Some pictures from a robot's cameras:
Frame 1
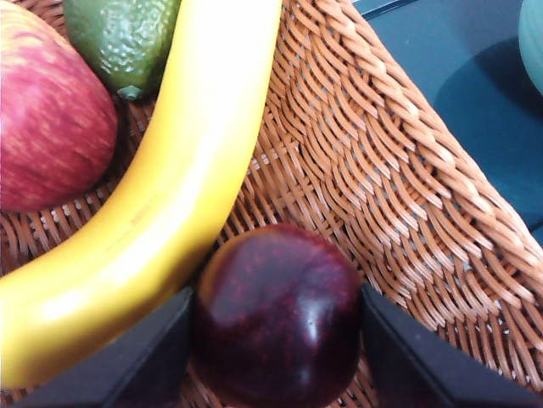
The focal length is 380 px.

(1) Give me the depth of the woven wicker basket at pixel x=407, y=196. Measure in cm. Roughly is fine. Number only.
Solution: 14
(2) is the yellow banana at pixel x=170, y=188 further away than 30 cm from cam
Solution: no
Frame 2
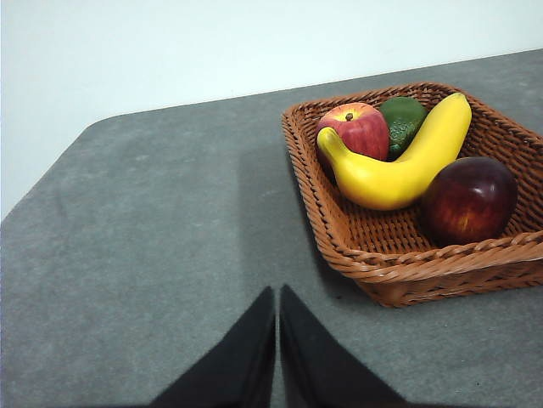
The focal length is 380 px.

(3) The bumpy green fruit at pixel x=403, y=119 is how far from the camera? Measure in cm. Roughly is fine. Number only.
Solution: 38
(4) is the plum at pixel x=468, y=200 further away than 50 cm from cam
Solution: no
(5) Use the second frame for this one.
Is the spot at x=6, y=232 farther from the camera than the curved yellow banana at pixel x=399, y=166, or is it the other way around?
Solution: spot at x=6, y=232
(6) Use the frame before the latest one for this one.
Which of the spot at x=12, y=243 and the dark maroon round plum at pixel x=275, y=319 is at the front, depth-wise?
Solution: dark maroon round plum at pixel x=275, y=319
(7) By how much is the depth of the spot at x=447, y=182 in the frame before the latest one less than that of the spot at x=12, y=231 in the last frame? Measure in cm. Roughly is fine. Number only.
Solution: 28
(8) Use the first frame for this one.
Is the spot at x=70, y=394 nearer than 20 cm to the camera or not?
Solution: yes
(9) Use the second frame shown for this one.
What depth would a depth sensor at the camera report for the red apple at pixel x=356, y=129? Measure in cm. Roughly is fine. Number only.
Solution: 34
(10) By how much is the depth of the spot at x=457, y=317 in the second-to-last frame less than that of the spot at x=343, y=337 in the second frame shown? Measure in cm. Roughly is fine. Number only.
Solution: 10
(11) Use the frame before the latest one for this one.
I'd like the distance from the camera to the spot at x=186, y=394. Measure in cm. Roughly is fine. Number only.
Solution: 16
